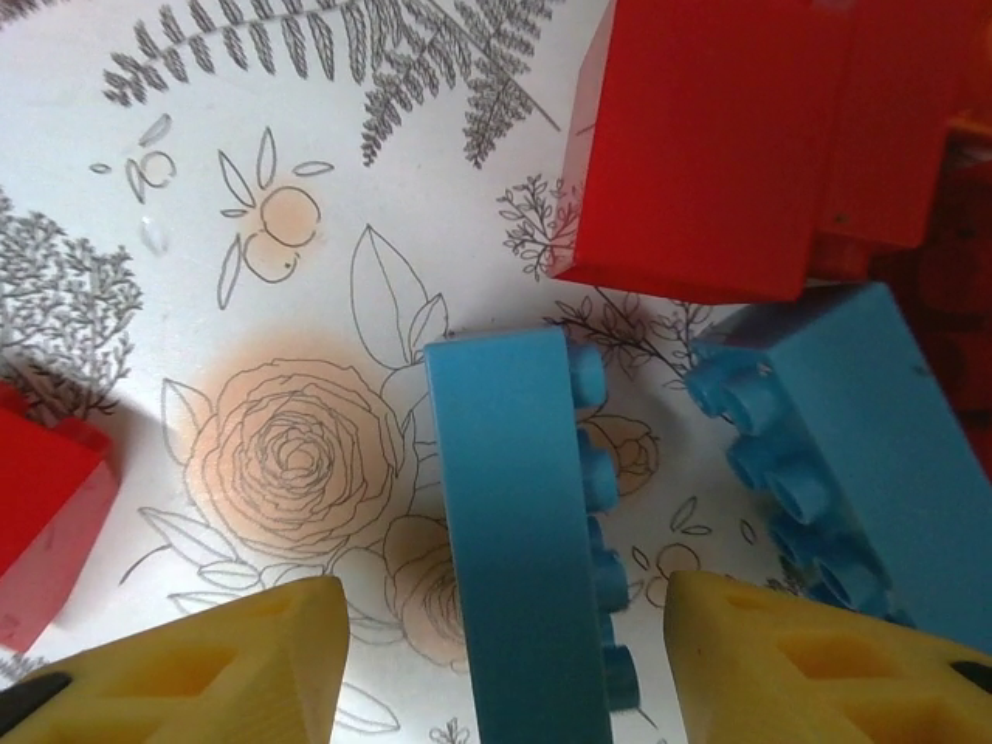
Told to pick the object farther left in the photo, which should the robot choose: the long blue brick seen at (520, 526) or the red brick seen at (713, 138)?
The long blue brick
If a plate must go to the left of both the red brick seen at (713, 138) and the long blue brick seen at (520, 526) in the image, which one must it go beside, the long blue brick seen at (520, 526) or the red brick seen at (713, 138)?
The long blue brick
